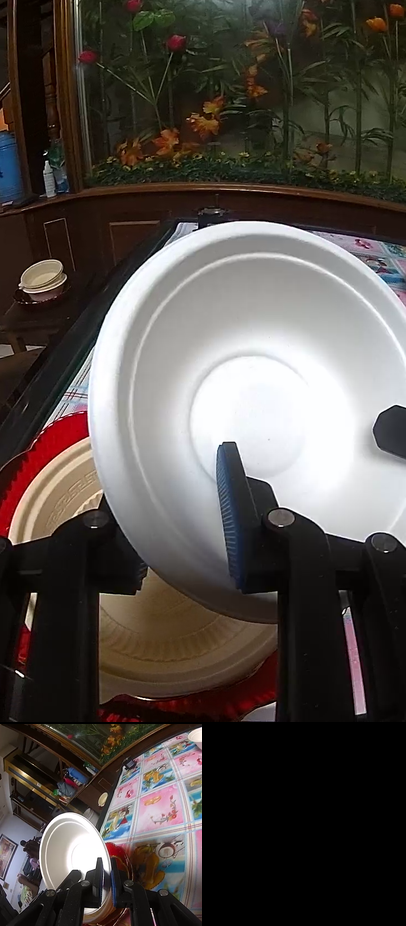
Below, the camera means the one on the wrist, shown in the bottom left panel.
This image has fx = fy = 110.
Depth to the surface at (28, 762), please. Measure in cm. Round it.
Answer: Roughly 175cm
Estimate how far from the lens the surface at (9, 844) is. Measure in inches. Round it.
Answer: Roughly 145in
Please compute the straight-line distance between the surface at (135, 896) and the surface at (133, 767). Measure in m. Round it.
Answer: Roughly 0.59m
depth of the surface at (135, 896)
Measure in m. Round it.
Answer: Roughly 0.06m
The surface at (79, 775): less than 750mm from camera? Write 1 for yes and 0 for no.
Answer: 0
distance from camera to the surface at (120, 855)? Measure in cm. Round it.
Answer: Roughly 21cm
